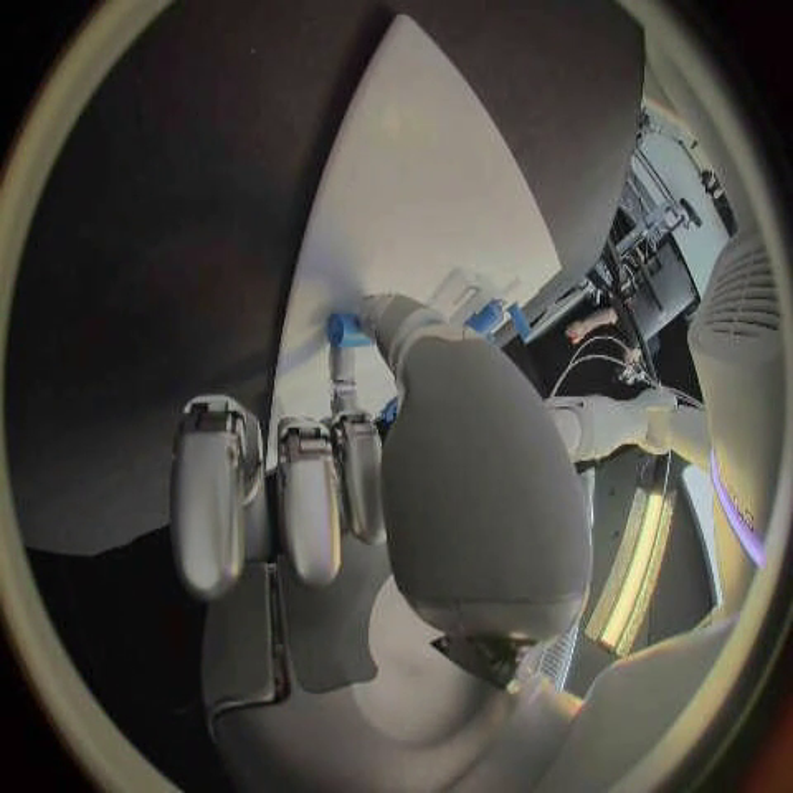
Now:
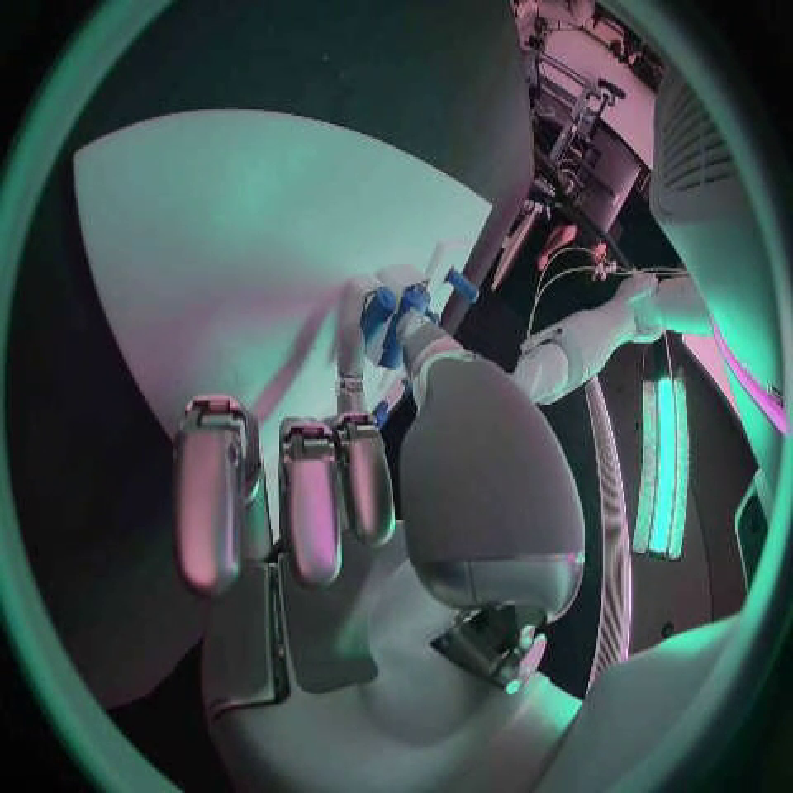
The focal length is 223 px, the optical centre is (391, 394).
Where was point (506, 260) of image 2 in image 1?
[545, 321]
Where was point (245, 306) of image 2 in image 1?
[404, 232]
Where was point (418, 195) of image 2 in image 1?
[526, 231]
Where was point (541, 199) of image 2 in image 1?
[596, 281]
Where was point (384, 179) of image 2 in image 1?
[515, 207]
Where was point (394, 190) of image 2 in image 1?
[516, 218]
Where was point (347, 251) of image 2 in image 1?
[472, 243]
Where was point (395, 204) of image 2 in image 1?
[512, 228]
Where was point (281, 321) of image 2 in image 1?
[413, 263]
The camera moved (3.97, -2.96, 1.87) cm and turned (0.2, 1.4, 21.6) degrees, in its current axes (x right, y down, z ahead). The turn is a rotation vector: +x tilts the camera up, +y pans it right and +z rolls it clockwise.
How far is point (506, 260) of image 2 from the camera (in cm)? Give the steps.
Match in image 1: (545, 321)
Lens distortion: too large to triangulate
Estimated depth ≈ 147.5 cm
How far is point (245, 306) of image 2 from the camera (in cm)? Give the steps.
Match in image 1: (404, 232)
Lens distortion: too large to triangulate
Estimated depth ≈ 7.6 cm
